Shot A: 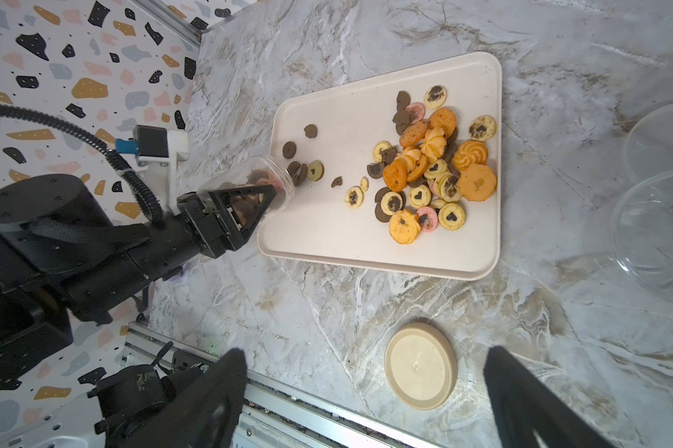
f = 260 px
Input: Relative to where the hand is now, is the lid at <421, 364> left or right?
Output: Right.
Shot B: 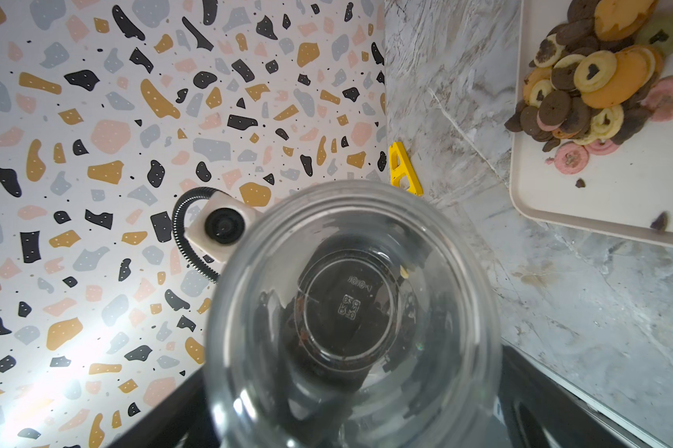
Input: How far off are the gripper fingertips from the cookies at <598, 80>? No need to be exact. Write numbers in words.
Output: Twenty-eight centimetres.
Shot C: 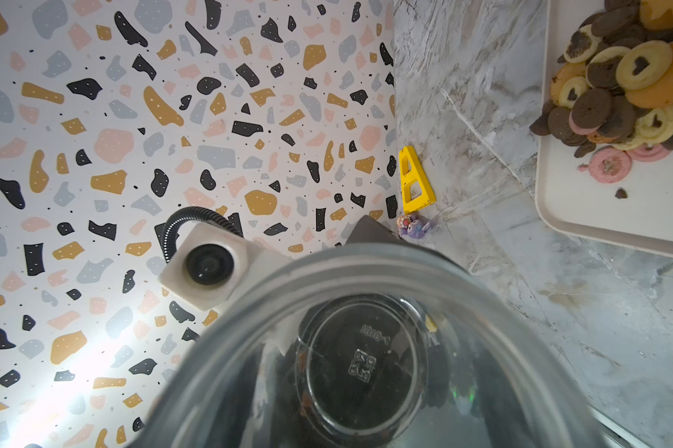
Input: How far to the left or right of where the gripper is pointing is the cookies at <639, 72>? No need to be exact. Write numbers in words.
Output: Right: twenty-one centimetres.
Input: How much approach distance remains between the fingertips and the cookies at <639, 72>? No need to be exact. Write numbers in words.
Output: Sixteen centimetres.
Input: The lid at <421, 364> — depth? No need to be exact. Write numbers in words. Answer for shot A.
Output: Thirty centimetres.
